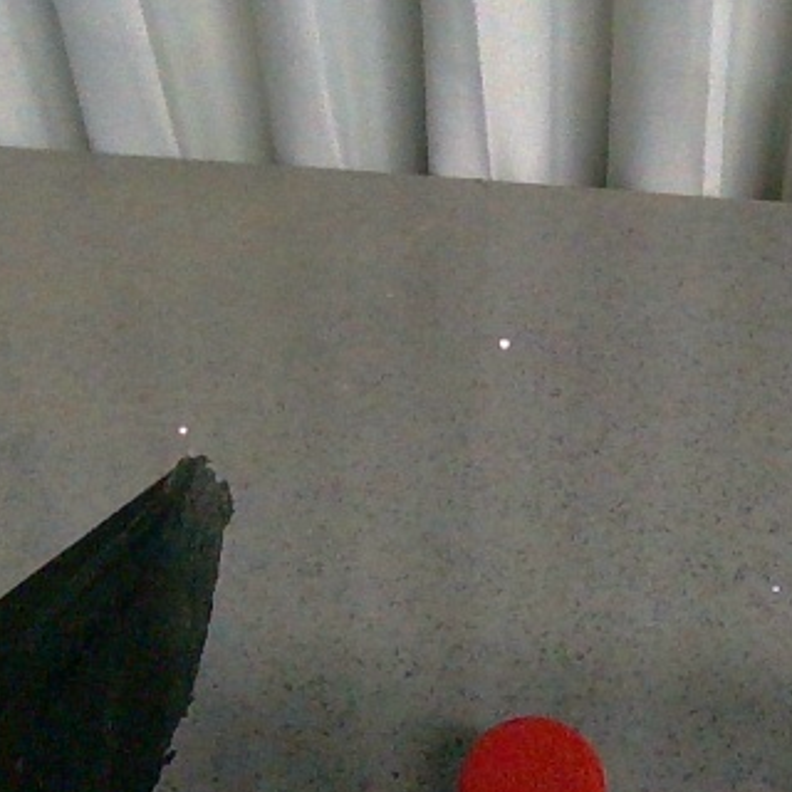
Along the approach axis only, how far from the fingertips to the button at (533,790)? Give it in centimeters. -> 7.4 centimeters
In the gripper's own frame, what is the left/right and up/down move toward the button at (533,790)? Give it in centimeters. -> left by 0.6 centimeters and down by 16.4 centimeters
